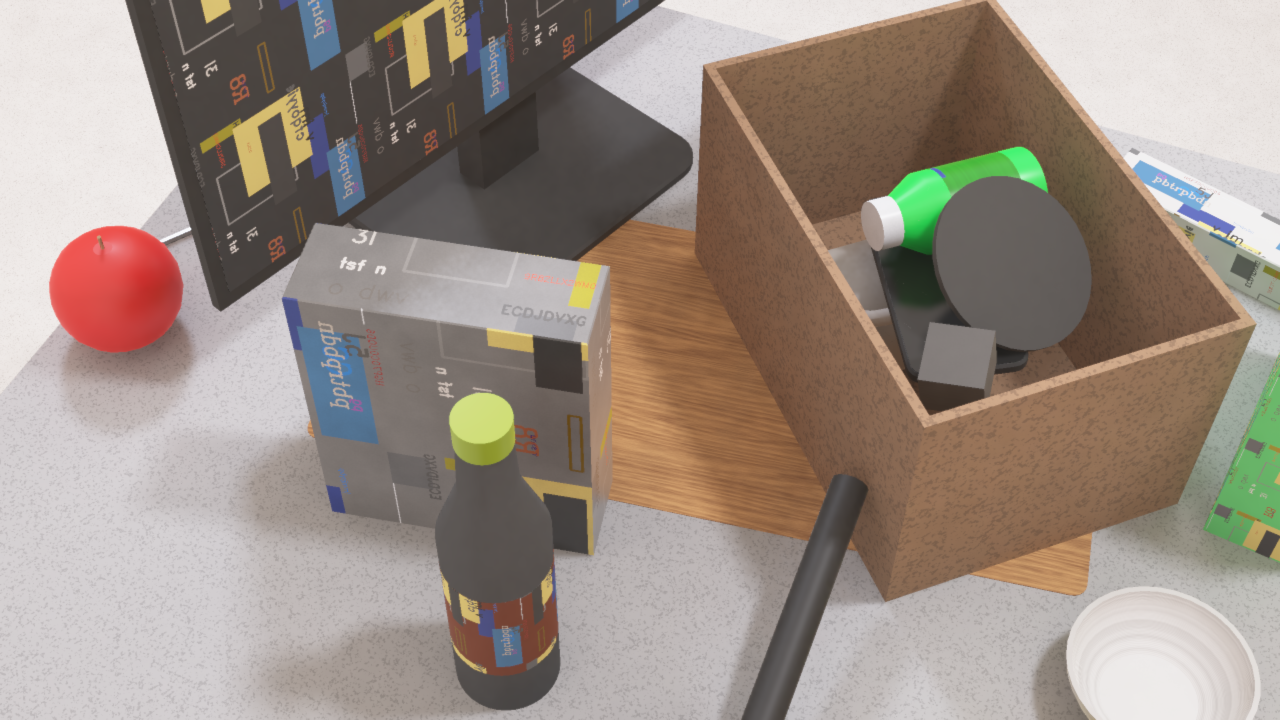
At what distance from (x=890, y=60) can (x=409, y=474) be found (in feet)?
1.340

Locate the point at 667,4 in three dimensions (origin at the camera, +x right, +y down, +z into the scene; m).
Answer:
(0.042, -0.544, 2.584)

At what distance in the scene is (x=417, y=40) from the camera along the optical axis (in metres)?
1.036

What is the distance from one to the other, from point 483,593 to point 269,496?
0.794ft

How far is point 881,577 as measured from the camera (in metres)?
0.990

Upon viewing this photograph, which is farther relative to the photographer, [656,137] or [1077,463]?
[656,137]

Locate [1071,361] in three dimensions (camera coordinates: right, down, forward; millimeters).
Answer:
(283, 1, 1109)

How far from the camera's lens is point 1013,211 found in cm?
98.1

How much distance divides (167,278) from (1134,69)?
179.0cm

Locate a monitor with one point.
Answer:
[385, 110]

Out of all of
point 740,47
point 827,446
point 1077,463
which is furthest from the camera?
point 740,47

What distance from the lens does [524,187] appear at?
119.9 centimetres

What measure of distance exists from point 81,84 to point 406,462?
169.6 centimetres

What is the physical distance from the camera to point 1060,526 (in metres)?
1.006

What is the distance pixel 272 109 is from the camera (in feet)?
3.185

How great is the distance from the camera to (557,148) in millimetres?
1225

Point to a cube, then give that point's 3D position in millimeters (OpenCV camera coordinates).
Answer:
(956, 366), at (172, 4, 920)

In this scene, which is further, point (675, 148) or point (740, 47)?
point (740, 47)

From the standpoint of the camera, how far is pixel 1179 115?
2432mm
